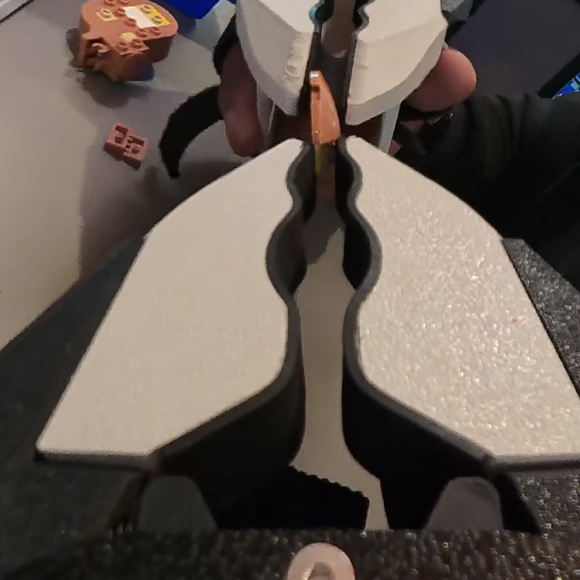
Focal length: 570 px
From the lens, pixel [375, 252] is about 0.09 metres away.
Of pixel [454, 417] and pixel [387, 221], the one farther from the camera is pixel [387, 221].
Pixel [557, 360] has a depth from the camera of 0.07 metres.
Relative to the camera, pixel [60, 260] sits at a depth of 0.19 metres.
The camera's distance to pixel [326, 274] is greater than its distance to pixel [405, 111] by 0.06 metres.
